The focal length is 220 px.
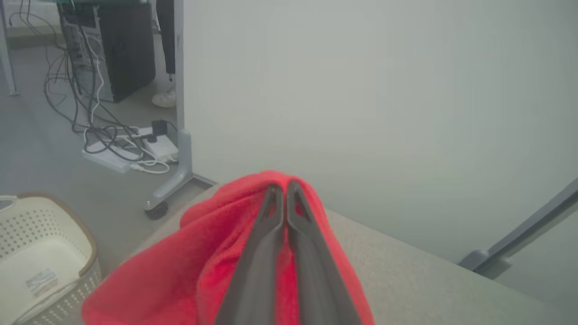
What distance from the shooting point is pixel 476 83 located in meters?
0.42

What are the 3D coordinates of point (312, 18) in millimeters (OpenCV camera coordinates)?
(48, -283, 447)

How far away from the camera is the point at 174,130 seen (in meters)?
1.15

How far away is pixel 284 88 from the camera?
1.762 ft

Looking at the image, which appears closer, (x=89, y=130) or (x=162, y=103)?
(x=89, y=130)

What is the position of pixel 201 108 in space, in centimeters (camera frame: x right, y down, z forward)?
(-24.9, -14.1, 63.9)

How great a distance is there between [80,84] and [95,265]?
1.09 m

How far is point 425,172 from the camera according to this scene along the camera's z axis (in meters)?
0.54

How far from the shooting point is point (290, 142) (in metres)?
0.61

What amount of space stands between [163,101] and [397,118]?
1398 millimetres

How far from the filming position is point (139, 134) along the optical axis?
1.03 m

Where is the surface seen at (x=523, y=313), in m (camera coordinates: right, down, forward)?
(0.365, 0.241, 0.319)

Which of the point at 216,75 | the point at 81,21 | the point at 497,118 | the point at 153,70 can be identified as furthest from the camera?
the point at 153,70

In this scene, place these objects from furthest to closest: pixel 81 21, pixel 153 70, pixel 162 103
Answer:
1. pixel 153 70
2. pixel 162 103
3. pixel 81 21

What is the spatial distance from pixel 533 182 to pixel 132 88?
6.135 ft

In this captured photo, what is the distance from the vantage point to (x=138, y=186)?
2.667 ft

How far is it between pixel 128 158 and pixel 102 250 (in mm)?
416

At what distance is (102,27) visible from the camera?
97.8cm

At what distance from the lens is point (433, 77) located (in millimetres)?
440

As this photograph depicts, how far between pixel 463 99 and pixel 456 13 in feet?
0.53

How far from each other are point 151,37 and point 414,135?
5.420 feet

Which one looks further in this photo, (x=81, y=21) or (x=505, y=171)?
(x=81, y=21)
